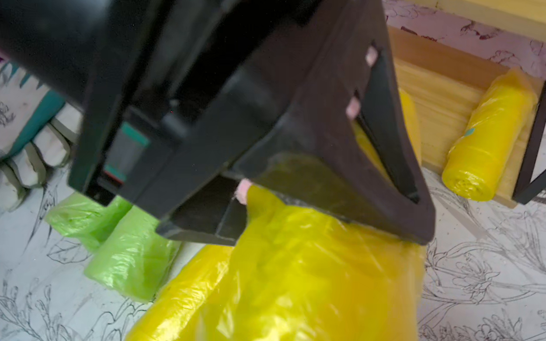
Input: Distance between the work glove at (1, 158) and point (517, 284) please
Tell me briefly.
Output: About 57.7 centimeters.
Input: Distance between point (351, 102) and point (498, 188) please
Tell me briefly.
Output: About 31.5 centimeters.
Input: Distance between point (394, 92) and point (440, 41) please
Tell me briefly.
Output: About 43.6 centimeters.
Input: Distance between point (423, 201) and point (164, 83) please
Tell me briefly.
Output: About 8.2 centimeters.
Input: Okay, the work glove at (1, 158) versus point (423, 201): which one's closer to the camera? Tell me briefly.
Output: Point (423, 201), by the look of it.
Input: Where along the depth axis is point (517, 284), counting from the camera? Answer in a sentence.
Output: I'd say 23.9 centimeters.
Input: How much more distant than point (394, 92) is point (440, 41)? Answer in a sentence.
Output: Depth difference is 34.0 centimeters.
